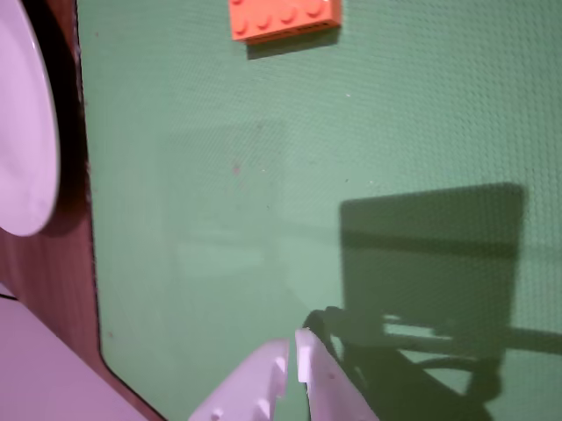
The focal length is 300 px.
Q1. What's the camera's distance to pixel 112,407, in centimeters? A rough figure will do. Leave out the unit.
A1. 28

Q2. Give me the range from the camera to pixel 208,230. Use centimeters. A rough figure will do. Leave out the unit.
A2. 15

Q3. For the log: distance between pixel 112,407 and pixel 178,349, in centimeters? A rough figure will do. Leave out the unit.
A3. 14

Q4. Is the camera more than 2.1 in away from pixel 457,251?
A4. yep

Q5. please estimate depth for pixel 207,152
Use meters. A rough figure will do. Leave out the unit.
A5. 0.13

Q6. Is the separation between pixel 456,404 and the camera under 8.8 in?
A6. yep

